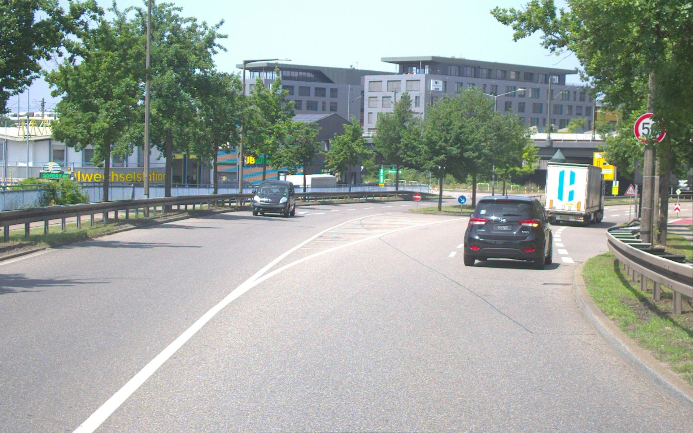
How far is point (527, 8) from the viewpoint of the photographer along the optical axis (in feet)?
92.5

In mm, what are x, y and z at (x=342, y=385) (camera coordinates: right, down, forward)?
(-13, 1369, 9844)

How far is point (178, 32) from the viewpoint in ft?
175

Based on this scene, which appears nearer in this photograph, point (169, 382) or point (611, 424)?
point (611, 424)

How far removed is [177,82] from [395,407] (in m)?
43.4

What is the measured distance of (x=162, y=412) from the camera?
8.51 m

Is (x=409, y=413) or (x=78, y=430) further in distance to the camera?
(x=409, y=413)

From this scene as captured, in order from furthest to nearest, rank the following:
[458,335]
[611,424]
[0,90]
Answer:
[0,90], [458,335], [611,424]

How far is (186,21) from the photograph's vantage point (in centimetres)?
5407

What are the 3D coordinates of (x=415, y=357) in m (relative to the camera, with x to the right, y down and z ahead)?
(0.68, 1.36, 11.64)

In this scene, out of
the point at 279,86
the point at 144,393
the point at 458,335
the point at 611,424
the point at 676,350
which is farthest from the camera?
the point at 279,86

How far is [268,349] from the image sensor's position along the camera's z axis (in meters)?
11.8

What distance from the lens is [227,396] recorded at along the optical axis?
923 cm

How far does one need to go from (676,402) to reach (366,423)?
8.61 feet

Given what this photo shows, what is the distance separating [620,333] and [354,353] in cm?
308

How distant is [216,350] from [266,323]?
2.37m

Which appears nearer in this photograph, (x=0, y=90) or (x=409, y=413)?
(x=409, y=413)

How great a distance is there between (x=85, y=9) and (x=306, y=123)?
49.7 meters

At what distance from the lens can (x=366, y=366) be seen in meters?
11.0

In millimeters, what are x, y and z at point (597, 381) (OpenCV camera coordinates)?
(2129, 1420, 10406)

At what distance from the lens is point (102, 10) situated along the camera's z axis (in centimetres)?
2814

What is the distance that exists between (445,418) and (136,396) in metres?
2.34

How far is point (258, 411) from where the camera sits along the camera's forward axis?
8.61 metres
